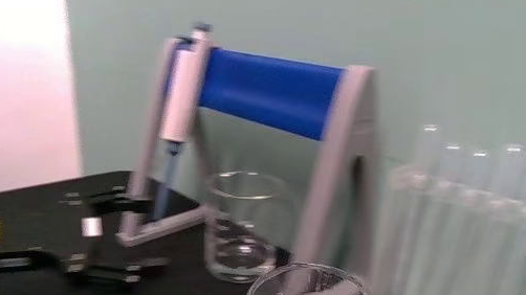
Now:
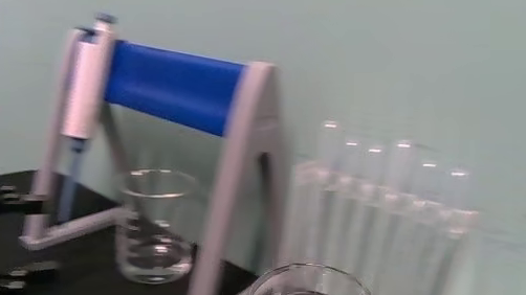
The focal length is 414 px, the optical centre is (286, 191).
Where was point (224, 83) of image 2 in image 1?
[322, 86]
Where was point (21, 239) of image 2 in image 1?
[117, 235]
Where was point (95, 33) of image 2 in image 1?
[193, 41]
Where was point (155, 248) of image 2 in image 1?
[240, 248]
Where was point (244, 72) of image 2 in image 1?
[343, 76]
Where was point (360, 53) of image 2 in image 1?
[461, 53]
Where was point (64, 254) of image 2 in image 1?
[156, 251]
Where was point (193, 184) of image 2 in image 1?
[280, 187]
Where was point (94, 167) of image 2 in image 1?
[183, 170]
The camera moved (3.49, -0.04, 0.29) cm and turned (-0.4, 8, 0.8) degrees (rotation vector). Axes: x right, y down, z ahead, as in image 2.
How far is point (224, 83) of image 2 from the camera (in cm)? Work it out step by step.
Same point in image 1: (322, 86)
Lens distortion: small
Corrected for the turn = (322, 86) rotated by (0.4, -8, -0.8) degrees = (263, 83)
Parallax in x = 263 - 224 = 39 px
Pixels from centre = 263 - 286 = -23 px
Depth = (focal length * move right - pixels from centre * move ahead) / parallax = (414 * 3.49 - (-23) * 0.29) / 39 = (1444.86 - (-6.67)) / 39 = 1451.53 / 39 = 37.2 cm
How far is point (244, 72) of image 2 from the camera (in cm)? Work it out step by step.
Same point in image 1: (343, 76)
Lens distortion: small
Corrected for the turn = (343, 76) rotated by (0.4, -8, -0.8) degrees = (283, 74)
Parallax in x = 283 - 244 = 39 px
Pixels from centre = 283 - 286 = -3 px
Depth = (focal length * move right - pixels from centre * move ahead) / parallax = (414 * 3.49 - (-3) * 0.29) / 39 = (1444.86 - (-0.87)) / 39 = 1445.73 / 39 = 37.1 cm
